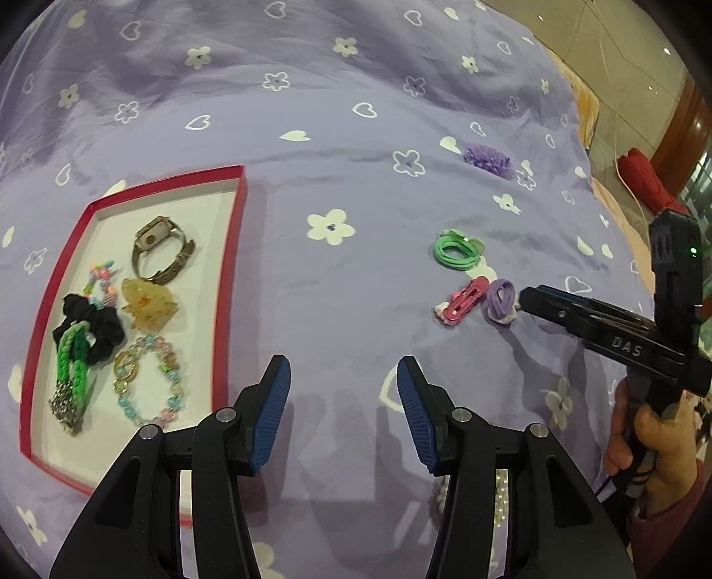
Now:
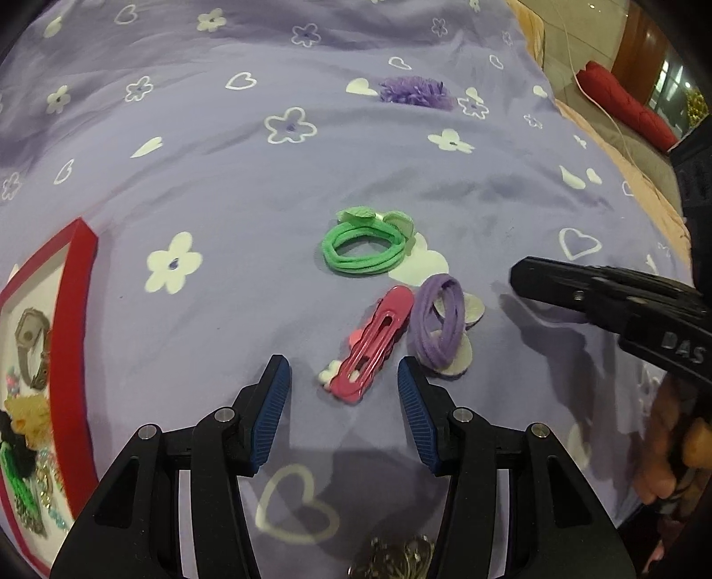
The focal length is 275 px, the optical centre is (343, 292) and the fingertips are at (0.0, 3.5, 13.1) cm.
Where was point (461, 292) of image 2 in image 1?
[514, 289]
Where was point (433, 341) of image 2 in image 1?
[498, 305]
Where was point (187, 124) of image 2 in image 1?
[328, 130]
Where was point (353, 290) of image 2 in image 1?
[447, 274]
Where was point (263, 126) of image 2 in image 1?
[391, 156]
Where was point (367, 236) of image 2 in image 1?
[457, 247]
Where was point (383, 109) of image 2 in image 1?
[468, 169]
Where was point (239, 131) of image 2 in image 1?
[375, 153]
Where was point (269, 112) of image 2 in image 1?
[394, 147]
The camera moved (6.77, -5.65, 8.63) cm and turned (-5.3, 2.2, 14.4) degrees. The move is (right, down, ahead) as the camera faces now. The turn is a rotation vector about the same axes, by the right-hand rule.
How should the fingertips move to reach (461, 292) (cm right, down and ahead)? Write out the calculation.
Same point in image 1: (514, 289)
Lens distortion: too large to triangulate
Depth by eye ≈ 12.8 cm
Right of the camera ≈ 5.9 cm
Down from the camera ≈ 0.0 cm
Offset = (right, down, depth) − fingertips = (5.9, 0.0, 12.8) − (0.0, 3.5, 13.1) = (5.9, -3.5, -0.3) cm
Would the fingertips close on that exact spot? no
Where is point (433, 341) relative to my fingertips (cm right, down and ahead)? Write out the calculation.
Same point in image 1: (498, 305)
Lens distortion: too large to triangulate
Depth by eye ≈ 11.6 cm
Right of the camera ≈ 4.0 cm
Down from the camera ≈ 2.2 cm
Offset = (right, down, depth) − fingertips = (4.0, 2.2, 11.6) − (0.0, 3.5, 13.1) = (4.0, -1.3, -1.5) cm
Would the fingertips close on that exact spot? maybe
